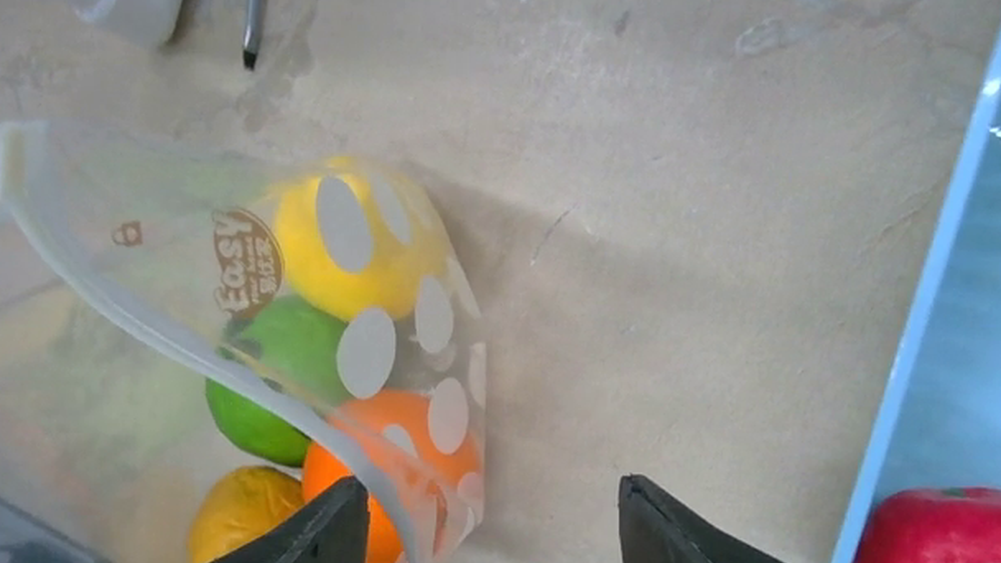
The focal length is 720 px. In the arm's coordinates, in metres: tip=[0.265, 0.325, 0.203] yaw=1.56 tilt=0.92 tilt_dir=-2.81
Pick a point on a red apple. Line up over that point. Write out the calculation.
Red apple: at (970, 552)
Going straight down, the gripper lands at: (667, 446)
Error right in the picture: about 0.105 m
Error up in the picture: about -0.026 m
Picture right, in the arm's axes = (cos(yaw), sin(yaw)) = (cos(1.56), sin(1.56)) = (0.011, 1.000)
Picture up, in the arm's axes = (-sin(yaw), cos(yaw)) = (-1.000, 0.011)
Move = error right * picture right + error up * picture up = 0.105 * (0.011, 1.000) + (-0.026) * (-1.000, 0.011) = (0.027, 0.105) m
New position = tip + move = (0.265, 0.325) + (0.027, 0.105) = (0.292, 0.430) m
Length of the move = sqrt(0.027^2 + 0.105^2) = 0.108 m
Lined up before the move (within 0.02 m)? 0.108 >= 0.02, so no
